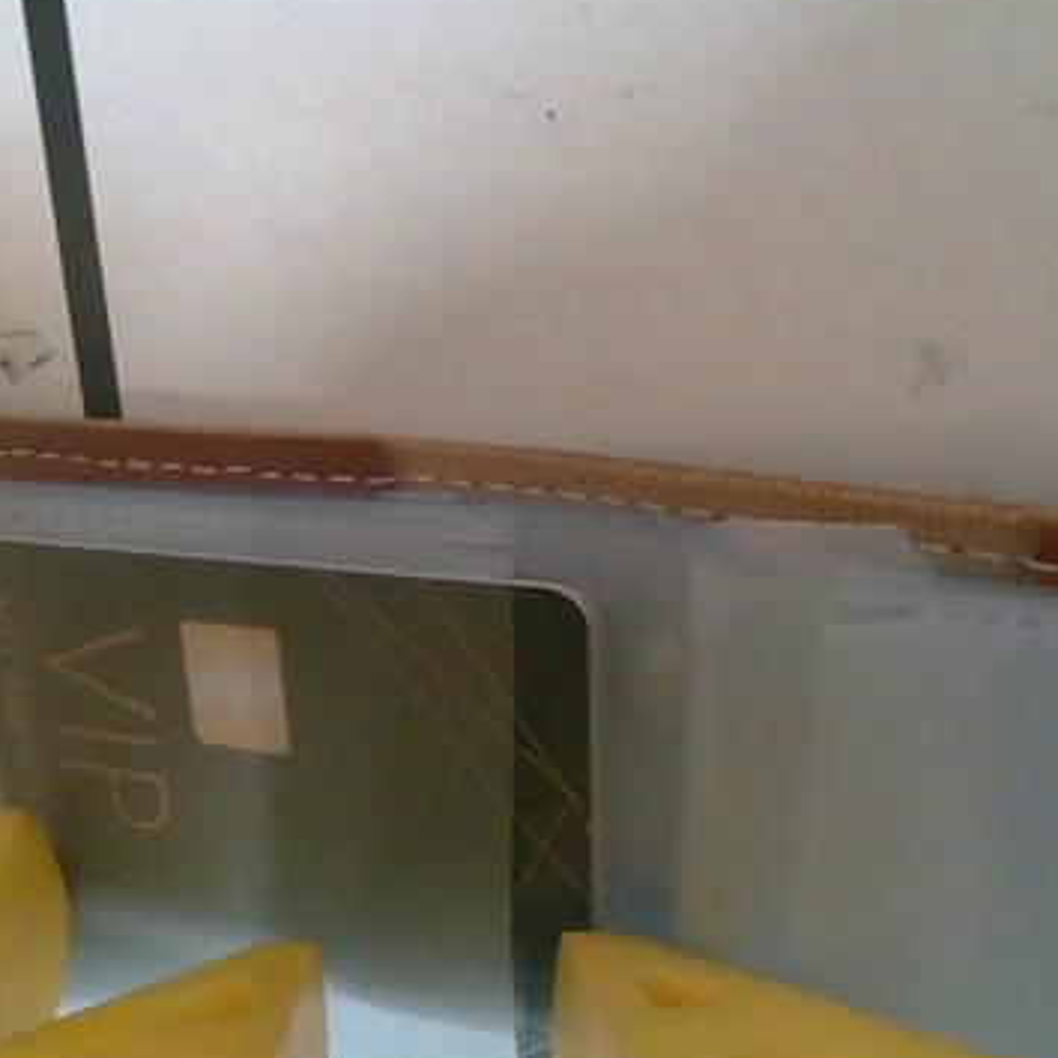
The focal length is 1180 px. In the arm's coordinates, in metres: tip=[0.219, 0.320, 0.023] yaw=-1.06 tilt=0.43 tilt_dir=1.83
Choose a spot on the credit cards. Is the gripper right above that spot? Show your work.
Credit cards: at (297, 736)
Going straight down, the gripper lands at: (457, 979)
Offset right in the picture ~ -0.012 m
Offset up in the picture ~ 0.021 m
Picture right, in the arm's axes = (cos(yaw), sin(yaw)) = (cos(-1.06), sin(-1.06)) = (0.489, -0.872)
Picture up, in the arm's axes = (-sin(yaw), cos(yaw)) = (0.872, 0.489)
Move = offset right * picture right + offset up * picture up = -0.012 * (0.489, -0.872) + 0.021 * (0.872, 0.489) = (0.012, 0.021) m
New position = tip + move = (0.219, 0.320) + (0.012, 0.021) = (0.231, 0.341) m
Distance to move = sqrt(0.012**2 + 0.021**2) = 0.024 m
Lined up (within 0.02 m)? 0.024 >= 0.02, so no
